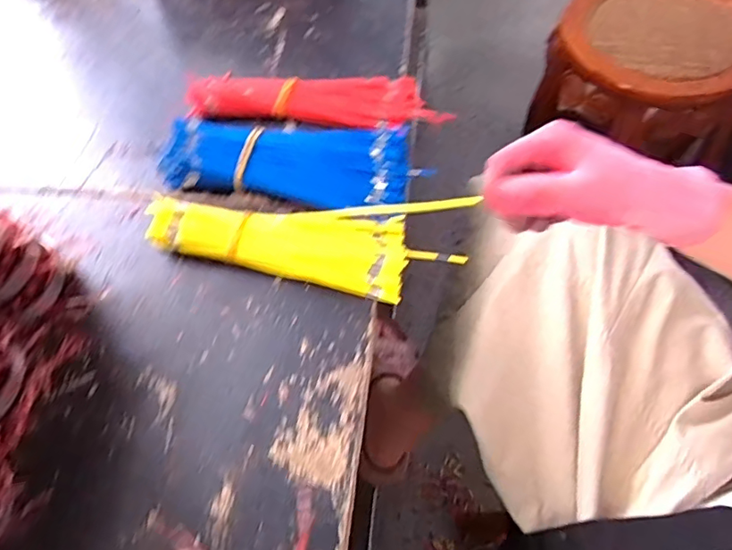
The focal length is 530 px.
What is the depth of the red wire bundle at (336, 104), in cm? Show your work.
Endpoints: (190, 111), (447, 113)
Real size ≈ 28.3 cm
Size in the image = √((447 − 190)² + (113 − 111)²) = 257 px
Distance = focal length × real size / size in the image = 530 × 28.3 / 257 = 58.4 cm
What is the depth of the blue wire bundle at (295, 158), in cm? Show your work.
Endpoints: (158, 162), (434, 170)
Real size ≈ 27.4 cm
Size in the image = √((434 − 158)² + (170 − 162)²) = 276 px
Distance = focal length × real size / size in the image = 530 × 27.4 / 276 = 52.6 cm
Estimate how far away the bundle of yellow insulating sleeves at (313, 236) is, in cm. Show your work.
Endpoints: (150, 204), (474, 206)
Real size ≈ 29.7 cm
Size in the image = √((474 − 150)² + (206 − 204)²) = 324 px
Distance = focal length × real size / size in the image = 530 × 29.7 / 324 = 48.6 cm
